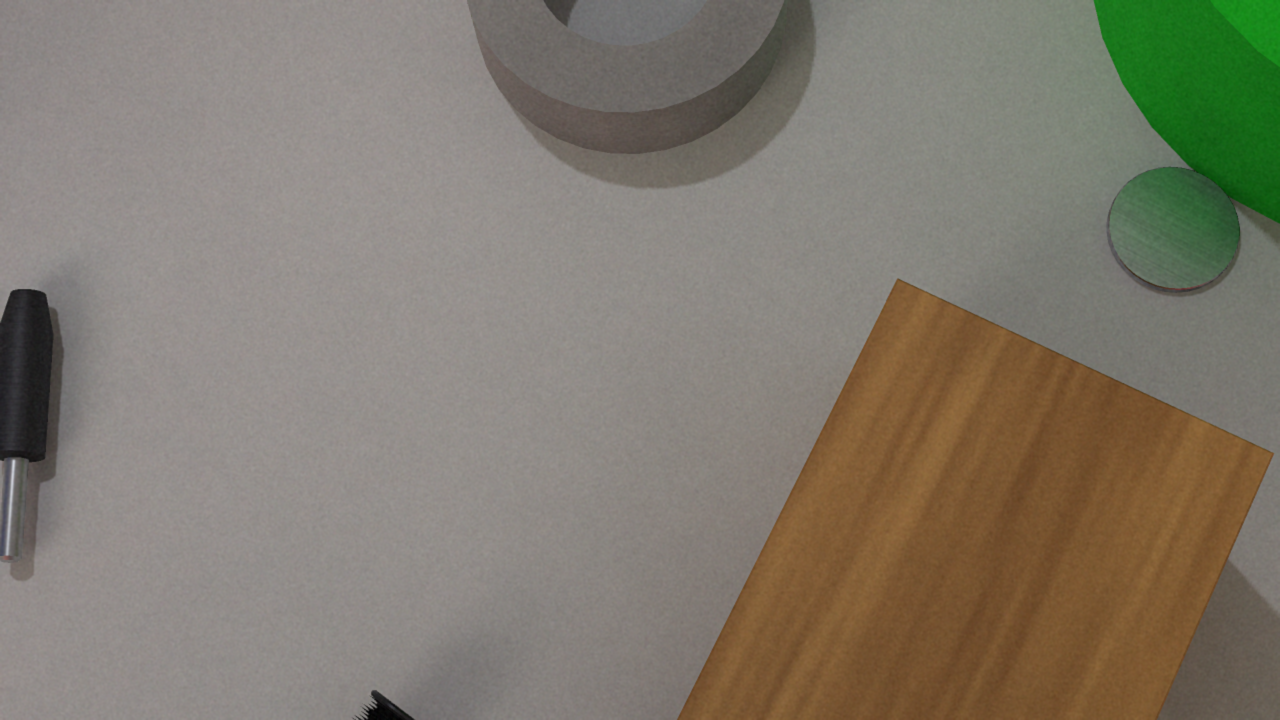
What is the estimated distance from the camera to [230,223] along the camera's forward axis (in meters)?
0.360

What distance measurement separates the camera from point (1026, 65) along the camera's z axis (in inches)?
14.27

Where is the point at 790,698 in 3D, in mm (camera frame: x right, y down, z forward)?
(21, 47, 283)

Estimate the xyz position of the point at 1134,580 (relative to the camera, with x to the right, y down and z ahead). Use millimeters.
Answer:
(70, 31, 286)

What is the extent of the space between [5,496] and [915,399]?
0.508 ft

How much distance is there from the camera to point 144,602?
1.122ft

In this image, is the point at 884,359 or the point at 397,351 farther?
the point at 397,351

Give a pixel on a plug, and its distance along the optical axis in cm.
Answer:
(22, 406), 34.3 cm

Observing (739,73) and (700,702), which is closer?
(700,702)

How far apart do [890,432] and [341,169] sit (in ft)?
0.398

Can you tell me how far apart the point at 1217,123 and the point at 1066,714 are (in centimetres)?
11.0

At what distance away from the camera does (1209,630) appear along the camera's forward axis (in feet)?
1.096

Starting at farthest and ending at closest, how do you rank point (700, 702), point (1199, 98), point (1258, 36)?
point (1199, 98) > point (1258, 36) > point (700, 702)

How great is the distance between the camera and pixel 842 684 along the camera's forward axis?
0.284m

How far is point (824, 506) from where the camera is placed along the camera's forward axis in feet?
0.953

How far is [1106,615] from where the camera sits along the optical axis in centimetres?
28.5

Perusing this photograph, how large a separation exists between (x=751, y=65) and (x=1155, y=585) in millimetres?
116

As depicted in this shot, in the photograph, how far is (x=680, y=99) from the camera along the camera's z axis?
343 mm
